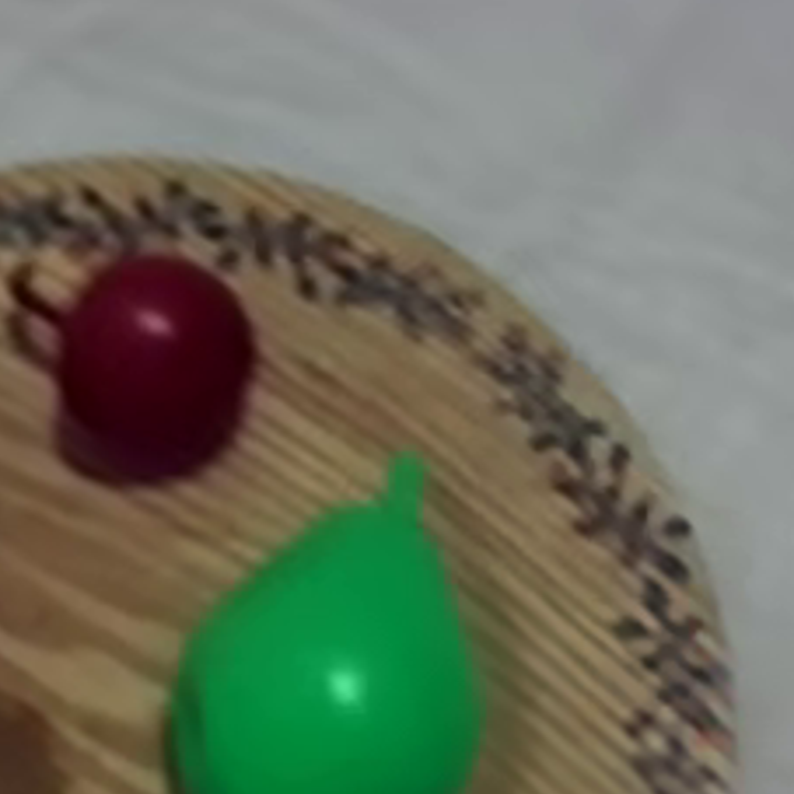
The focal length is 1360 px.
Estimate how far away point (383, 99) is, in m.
0.409
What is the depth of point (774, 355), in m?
0.363
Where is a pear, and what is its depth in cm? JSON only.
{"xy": [327, 708], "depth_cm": 26.7}
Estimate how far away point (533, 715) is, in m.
0.317
